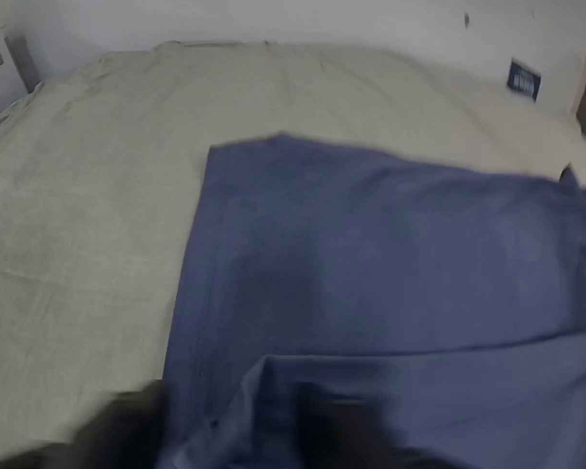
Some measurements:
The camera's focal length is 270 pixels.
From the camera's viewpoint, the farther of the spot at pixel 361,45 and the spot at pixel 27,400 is the spot at pixel 361,45.
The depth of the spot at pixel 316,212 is 20.0 cm.
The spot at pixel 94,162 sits 23.4 cm from the camera.
